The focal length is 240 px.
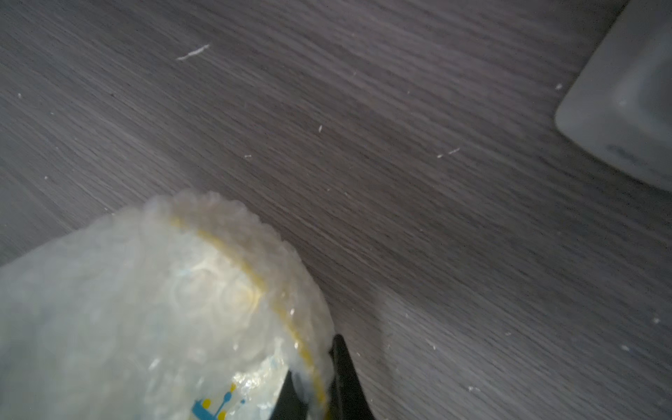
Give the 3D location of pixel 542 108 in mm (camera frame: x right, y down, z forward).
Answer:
(82, -36, 89)

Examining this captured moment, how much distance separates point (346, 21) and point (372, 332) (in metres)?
0.139

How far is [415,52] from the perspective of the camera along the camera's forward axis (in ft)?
0.322

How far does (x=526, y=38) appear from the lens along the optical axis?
8.8 centimetres

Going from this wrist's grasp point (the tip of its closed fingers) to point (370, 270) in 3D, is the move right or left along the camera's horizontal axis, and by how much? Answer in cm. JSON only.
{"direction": "right", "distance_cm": 2.1}

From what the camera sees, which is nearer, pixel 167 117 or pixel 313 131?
pixel 313 131

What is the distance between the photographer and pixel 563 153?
9.0 cm

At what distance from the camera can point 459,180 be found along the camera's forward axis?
0.330 feet

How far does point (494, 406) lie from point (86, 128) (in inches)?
11.01

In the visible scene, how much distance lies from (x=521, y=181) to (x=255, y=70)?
12.9cm

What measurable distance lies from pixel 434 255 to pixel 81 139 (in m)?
0.232

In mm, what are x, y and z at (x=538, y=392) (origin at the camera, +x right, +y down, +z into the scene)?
(93, 74, 103)

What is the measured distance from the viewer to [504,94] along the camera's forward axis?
0.302 feet

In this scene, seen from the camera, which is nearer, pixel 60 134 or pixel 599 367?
pixel 599 367

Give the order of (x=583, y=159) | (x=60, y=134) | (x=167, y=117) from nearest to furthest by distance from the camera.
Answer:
1. (x=583, y=159)
2. (x=167, y=117)
3. (x=60, y=134)

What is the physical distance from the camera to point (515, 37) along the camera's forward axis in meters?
0.089

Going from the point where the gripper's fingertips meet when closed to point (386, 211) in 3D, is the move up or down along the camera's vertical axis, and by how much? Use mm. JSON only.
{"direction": "up", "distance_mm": 51}

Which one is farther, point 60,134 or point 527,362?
point 60,134

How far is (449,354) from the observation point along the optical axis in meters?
0.112

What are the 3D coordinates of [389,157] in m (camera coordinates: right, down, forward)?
(0.029, -0.023, 0.107)

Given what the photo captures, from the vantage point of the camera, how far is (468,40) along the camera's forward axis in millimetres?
93

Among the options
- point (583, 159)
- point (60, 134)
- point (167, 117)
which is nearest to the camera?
point (583, 159)

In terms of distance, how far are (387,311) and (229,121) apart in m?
0.124

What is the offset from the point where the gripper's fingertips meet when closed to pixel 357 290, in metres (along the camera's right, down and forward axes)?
(0.015, -0.013, 0.026)

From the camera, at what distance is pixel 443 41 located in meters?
0.095

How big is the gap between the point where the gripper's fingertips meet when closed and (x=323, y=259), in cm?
3.9

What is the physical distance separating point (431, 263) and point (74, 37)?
24.7 cm
